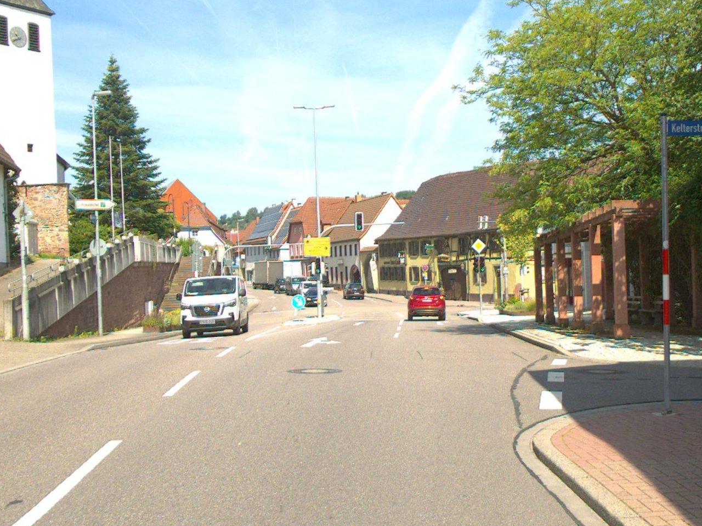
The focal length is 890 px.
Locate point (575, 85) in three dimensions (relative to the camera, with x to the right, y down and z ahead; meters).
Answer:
(5.74, -4.33, 22.50)

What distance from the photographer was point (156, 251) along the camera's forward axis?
5429cm

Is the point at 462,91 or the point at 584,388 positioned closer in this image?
the point at 584,388

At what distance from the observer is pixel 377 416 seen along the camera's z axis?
927cm

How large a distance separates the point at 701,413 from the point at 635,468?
265cm

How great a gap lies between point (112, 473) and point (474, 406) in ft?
14.3

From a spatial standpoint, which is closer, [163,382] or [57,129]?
[163,382]

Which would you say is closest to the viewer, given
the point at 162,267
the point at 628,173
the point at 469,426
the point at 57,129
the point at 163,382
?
the point at 469,426

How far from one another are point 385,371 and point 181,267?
55734 mm

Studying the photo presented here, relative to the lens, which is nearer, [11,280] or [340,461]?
[340,461]

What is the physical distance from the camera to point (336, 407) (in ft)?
32.7

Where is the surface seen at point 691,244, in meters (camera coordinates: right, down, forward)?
(8.44, -0.44, 21.62)

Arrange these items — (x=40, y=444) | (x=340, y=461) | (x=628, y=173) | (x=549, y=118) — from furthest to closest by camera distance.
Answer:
(x=549, y=118) → (x=628, y=173) → (x=40, y=444) → (x=340, y=461)

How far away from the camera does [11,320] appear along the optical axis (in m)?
24.0

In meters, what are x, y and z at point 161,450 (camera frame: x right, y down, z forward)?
(-1.62, 1.53, 7.66)

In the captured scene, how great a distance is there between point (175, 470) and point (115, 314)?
32233mm

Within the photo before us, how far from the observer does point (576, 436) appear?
8035 mm

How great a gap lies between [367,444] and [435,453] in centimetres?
77

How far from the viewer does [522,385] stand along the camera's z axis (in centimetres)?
1179

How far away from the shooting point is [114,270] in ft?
126

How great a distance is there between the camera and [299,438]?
26.7 ft

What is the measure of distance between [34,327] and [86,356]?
19.0 feet

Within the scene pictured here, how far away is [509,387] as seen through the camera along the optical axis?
37.3 ft
